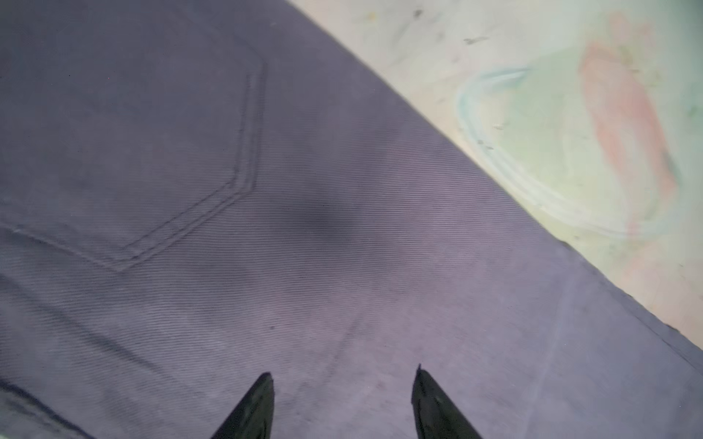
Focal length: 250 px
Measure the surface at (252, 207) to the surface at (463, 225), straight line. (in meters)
They're about 0.144m apart.
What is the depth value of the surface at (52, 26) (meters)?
It's about 0.114m away.
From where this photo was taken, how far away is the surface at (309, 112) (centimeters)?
Depth: 14.7cm.
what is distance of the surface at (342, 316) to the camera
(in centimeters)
The depth is 15.6cm.
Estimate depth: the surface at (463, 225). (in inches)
I'd estimate 7.0in.
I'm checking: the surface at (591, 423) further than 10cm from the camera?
yes
